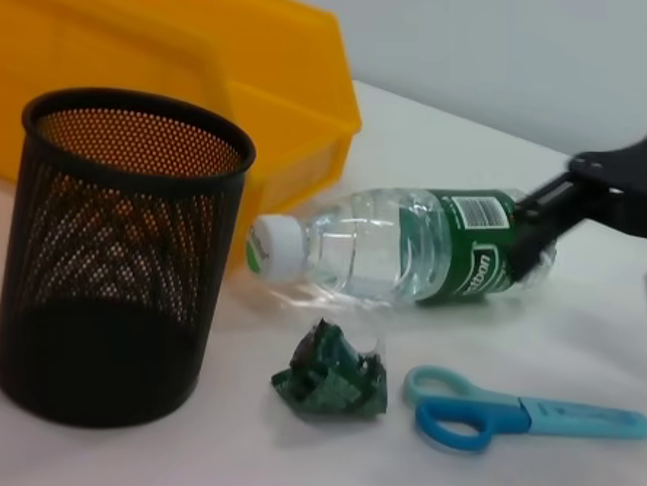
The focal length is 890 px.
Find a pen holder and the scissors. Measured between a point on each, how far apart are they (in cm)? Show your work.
Pen holder: at (117, 251), depth ≈ 30.8 cm
Scissors: at (522, 419), depth ≈ 39.6 cm
Offset in the image plane ≈ 17.3 cm
Depth offset = 39.6 - 30.8 = 8.8 cm
Distance = √(offset in the image plane² + depth offset²) = √(17.3² + 8.8²) = 19.4 cm
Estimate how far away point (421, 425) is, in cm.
37.9
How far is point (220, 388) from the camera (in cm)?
37.1
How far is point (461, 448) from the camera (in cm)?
37.4
